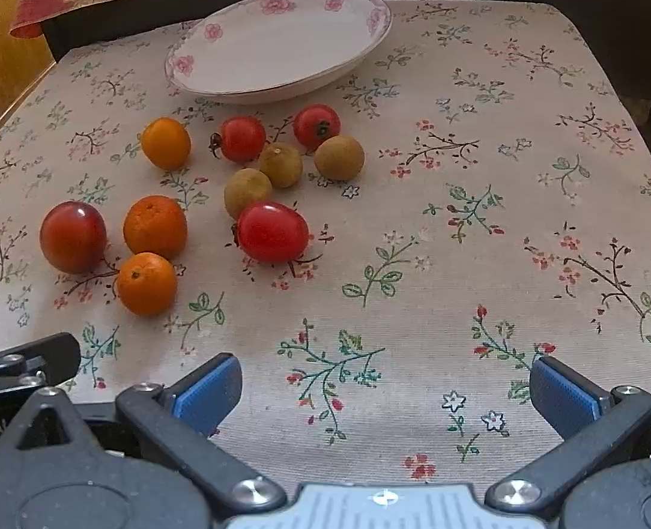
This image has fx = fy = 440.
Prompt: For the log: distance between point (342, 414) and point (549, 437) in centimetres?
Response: Approximately 8.5 centimetres.

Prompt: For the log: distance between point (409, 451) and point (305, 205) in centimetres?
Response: Approximately 14.2 centimetres.

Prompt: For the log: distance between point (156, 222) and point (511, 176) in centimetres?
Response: Approximately 19.4 centimetres.

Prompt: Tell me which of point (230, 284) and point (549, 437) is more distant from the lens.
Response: Point (230, 284) sits farther back.

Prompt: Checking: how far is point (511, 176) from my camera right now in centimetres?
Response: The depth is 23.3 centimetres.

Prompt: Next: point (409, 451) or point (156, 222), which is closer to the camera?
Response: Point (409, 451) is closer to the camera.

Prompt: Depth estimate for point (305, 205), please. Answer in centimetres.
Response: I'd estimate 24.6 centimetres.

